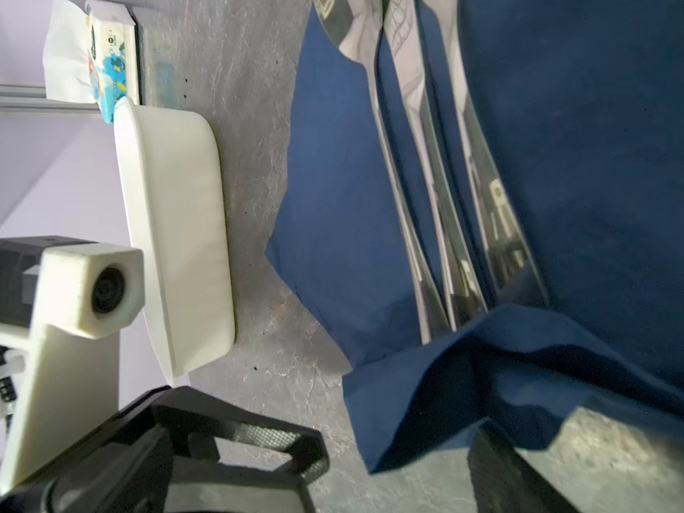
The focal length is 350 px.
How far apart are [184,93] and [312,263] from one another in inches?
10.66

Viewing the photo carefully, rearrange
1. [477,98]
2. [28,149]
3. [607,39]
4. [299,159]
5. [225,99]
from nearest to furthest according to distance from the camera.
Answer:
[607,39] < [477,98] < [299,159] < [225,99] < [28,149]

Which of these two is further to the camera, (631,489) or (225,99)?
(225,99)

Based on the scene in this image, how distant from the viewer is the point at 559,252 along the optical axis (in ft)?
0.327

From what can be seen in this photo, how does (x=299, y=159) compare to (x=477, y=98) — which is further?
(x=299, y=159)

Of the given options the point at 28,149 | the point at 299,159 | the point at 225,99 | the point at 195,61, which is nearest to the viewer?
the point at 299,159

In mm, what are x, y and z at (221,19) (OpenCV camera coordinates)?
(-90, -165, 252)

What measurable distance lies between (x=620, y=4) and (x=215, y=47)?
0.269 meters

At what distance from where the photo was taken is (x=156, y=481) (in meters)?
0.094

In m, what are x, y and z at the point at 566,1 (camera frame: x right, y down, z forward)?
(0.054, -0.059, 0.088)

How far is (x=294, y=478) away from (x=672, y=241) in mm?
120

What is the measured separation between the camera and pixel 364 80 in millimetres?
146

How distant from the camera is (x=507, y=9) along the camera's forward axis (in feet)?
0.325

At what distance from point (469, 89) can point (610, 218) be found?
0.051m

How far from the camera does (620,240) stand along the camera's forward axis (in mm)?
89

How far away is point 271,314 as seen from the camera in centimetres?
27.1

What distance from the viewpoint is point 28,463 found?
0.122 metres

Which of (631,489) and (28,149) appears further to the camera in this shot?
(28,149)

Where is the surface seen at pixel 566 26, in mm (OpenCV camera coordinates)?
(55, -53, 89)

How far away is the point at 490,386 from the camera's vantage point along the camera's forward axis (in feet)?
0.373

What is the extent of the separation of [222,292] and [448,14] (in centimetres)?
27.6

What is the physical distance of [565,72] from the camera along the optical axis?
0.091m

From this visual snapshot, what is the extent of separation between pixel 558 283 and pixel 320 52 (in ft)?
0.437
